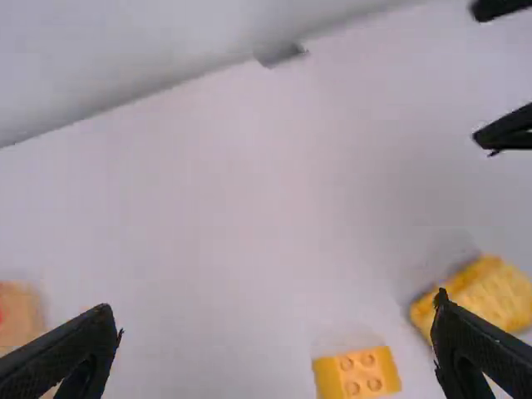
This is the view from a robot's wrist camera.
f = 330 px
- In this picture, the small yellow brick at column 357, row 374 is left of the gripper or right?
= right
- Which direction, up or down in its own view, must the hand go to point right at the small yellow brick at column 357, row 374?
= down
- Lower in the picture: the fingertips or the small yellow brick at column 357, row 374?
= the small yellow brick at column 357, row 374
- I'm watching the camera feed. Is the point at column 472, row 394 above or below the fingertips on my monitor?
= below
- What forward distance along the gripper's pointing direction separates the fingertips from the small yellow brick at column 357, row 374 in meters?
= 0.087
